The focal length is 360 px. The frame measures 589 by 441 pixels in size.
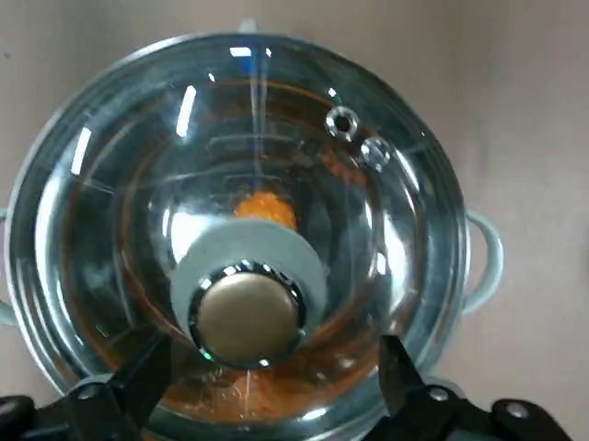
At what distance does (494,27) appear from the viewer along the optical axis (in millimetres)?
321

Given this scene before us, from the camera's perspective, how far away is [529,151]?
334 millimetres

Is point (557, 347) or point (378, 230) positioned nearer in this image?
point (378, 230)

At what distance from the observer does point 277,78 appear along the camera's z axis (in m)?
0.169

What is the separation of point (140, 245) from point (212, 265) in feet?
0.238

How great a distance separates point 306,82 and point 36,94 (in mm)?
267

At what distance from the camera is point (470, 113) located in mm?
327

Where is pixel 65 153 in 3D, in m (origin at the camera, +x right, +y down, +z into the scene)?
(-0.106, -0.033, 0.162)

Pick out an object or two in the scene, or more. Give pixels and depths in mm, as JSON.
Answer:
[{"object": "metal knob", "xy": [246, 316], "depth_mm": 124}]

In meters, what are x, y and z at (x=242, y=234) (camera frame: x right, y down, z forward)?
(-0.020, 0.003, 0.131)

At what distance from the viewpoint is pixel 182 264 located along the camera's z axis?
0.438 feet

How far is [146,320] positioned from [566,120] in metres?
0.393

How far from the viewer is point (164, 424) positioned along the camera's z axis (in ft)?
0.560

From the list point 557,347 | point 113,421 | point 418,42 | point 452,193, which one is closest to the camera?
point 113,421

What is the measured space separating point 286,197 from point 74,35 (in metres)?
0.263

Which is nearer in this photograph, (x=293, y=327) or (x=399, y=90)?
(x=293, y=327)

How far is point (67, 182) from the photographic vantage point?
16.5 centimetres

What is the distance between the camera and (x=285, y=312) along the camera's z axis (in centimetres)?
12.4
